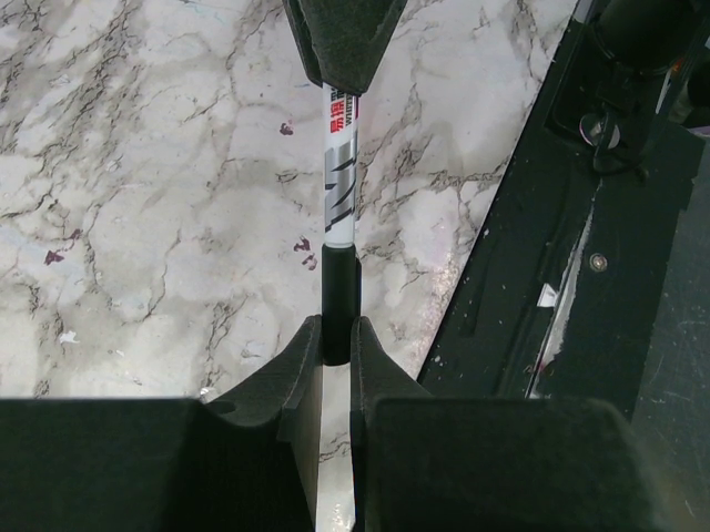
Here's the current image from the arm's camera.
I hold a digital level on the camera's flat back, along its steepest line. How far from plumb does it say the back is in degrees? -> 71
